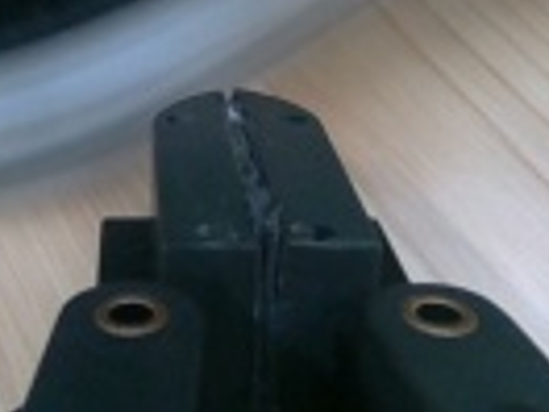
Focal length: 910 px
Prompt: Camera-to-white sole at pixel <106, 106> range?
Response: 12.1 cm.

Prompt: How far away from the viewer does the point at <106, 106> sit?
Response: 12.1 cm.

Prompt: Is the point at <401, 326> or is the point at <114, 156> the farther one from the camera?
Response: The point at <114, 156>.

